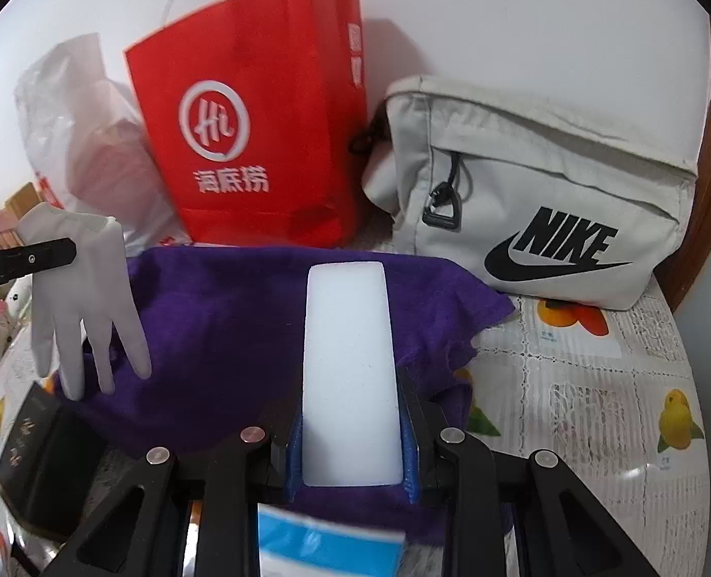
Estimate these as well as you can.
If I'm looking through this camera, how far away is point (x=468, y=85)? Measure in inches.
It's about 8 inches away.
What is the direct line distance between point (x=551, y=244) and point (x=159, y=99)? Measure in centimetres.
About 40 centimetres apart.
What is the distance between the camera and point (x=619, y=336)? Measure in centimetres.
23 centimetres or so.
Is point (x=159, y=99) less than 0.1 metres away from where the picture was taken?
no
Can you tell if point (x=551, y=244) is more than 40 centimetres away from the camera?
no
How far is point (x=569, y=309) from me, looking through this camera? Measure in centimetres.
About 26 centimetres.
